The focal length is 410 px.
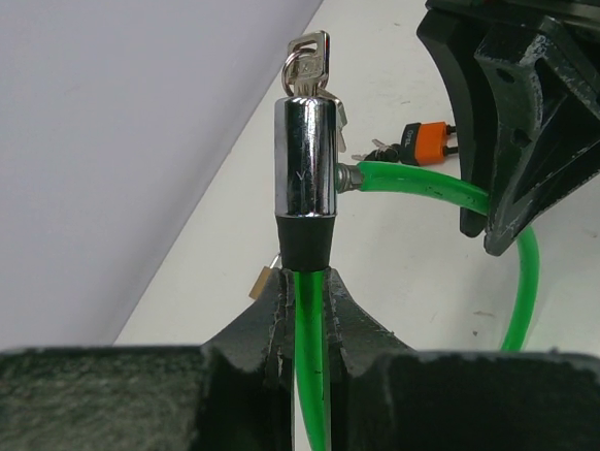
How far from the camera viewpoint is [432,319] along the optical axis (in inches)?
13.18

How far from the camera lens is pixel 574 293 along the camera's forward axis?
28.0 cm

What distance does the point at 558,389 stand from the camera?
1.21 inches

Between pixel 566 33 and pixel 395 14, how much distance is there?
1.613 feet

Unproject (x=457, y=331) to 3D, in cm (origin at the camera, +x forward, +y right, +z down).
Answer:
(31.8, 12.6, 8.5)

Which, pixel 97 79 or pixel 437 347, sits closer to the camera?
pixel 437 347

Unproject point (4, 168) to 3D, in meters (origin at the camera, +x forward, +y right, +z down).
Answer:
(0.506, -0.365, -0.070)

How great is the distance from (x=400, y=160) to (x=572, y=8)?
0.289 metres

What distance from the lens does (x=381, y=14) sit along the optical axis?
0.575 metres

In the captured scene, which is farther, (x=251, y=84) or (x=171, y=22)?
(x=251, y=84)

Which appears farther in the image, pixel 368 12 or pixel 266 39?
pixel 266 39

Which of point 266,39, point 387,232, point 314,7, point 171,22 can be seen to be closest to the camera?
point 387,232

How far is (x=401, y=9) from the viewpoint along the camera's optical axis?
0.554 meters

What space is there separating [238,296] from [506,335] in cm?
30.6

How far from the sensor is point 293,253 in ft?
0.460

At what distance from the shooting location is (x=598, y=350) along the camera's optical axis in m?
0.257

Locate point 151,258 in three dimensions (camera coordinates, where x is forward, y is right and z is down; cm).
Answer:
(65.3, -23.8, 5.3)

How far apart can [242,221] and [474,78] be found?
16.56 inches

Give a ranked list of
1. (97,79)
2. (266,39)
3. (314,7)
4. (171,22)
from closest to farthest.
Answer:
1. (97,79)
2. (171,22)
3. (266,39)
4. (314,7)

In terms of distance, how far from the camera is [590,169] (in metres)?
0.187

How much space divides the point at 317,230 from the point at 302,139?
0.100 feet

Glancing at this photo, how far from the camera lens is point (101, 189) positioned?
22.94 inches

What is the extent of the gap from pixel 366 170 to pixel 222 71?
1.867 ft
